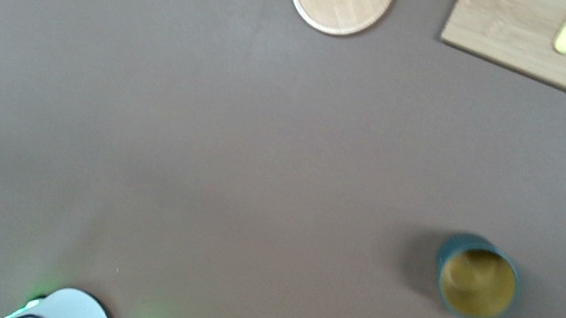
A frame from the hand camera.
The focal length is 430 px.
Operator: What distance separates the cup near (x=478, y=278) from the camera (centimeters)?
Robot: 52.4 cm
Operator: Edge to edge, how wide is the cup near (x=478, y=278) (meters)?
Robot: 0.105 m
